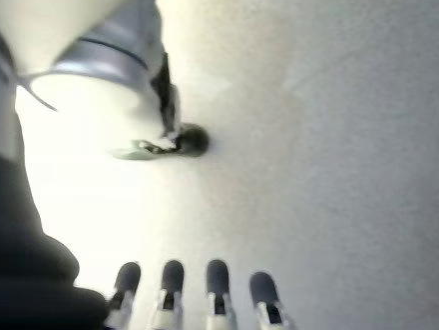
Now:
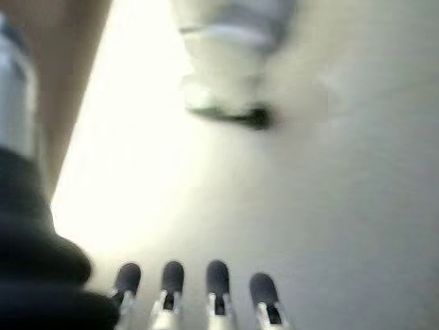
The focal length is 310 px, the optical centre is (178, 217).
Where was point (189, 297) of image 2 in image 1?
out of view
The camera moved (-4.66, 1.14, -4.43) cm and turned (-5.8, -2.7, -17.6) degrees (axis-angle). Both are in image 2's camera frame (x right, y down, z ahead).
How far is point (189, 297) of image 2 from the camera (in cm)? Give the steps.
Match in image 1: out of view, so can't triangulate
Estimated depth ≈ 61.7 cm
